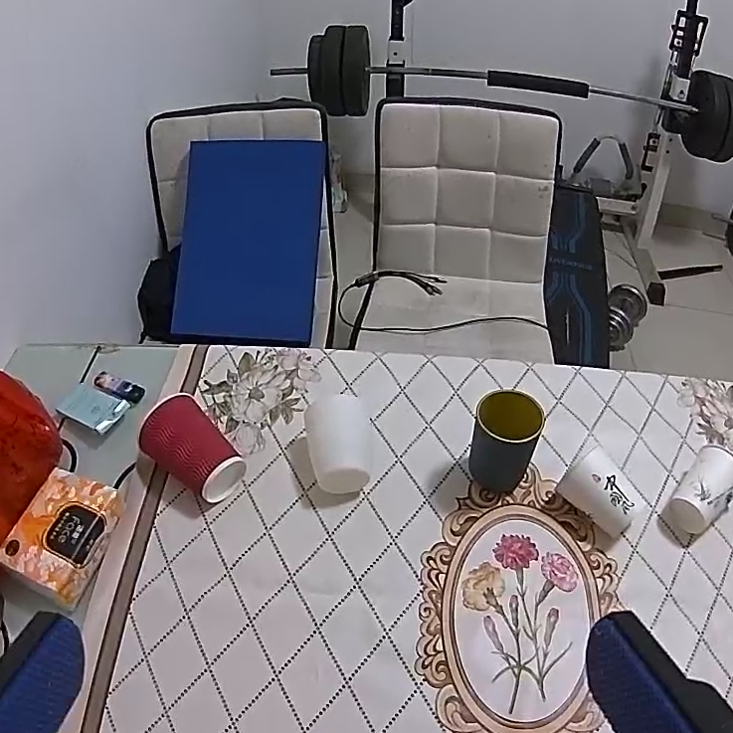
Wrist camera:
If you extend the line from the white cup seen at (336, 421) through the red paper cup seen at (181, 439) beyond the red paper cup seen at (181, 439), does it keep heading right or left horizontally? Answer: left
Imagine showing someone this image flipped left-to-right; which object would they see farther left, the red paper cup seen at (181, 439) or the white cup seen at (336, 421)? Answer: the white cup
